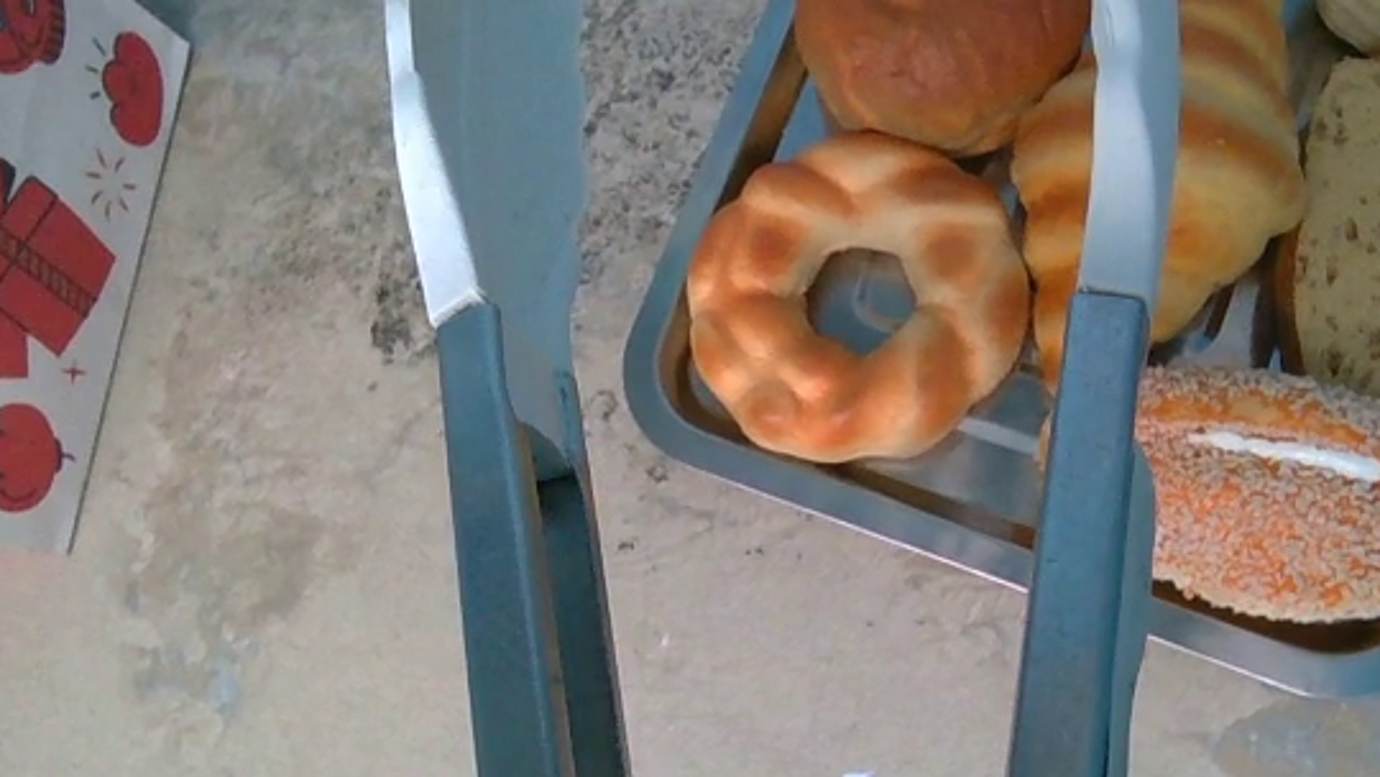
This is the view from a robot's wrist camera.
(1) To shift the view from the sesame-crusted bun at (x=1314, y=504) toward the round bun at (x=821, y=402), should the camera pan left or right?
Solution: Left.
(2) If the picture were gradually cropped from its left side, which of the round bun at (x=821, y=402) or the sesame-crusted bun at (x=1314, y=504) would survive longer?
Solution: The sesame-crusted bun.
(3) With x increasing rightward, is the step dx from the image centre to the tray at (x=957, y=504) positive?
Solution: Yes.
